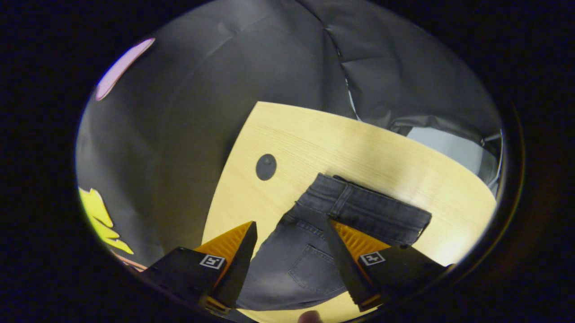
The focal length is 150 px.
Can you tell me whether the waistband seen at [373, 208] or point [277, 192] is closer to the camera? the waistband seen at [373, 208]
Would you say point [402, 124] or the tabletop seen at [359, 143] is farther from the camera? point [402, 124]
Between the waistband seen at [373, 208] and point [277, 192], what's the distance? ~15.5cm
